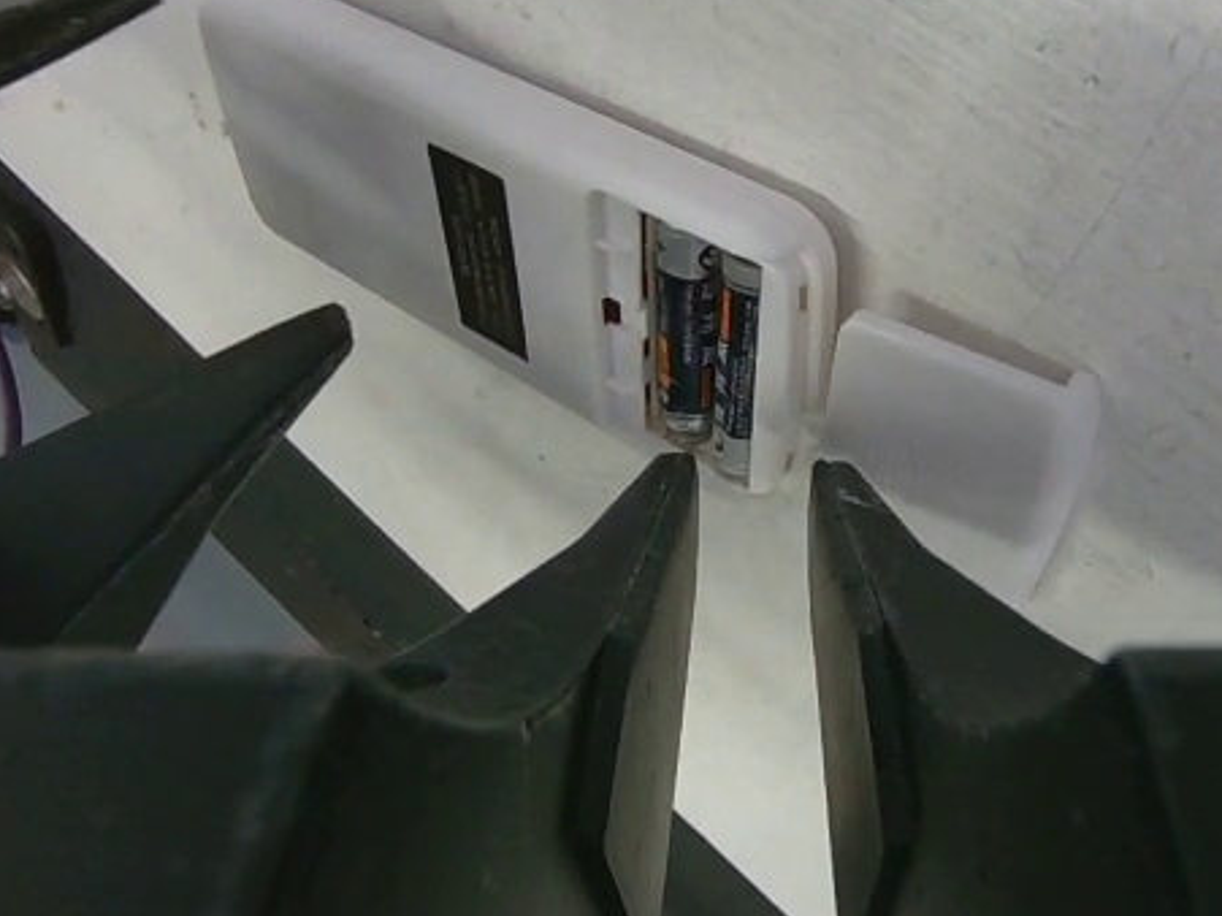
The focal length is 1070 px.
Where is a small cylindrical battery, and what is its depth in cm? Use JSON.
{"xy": [741, 277], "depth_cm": 14.6}
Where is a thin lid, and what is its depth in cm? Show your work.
Pixel: (976, 448)
Edge pixels: (825, 426), (1078, 496)
Size in pixels = sqrt((1078 - 825)^2 + (496 - 426)^2) = 263 px
Real size: about 3.8 cm
Distance from the camera = focal length * real size / size in pixels = 1070 * 3.8 / 263 = 15.5 cm
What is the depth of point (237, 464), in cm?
18.1
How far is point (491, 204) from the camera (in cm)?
16.5
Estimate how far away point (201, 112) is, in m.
0.25
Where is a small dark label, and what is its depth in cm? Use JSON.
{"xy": [470, 196], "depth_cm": 16.7}
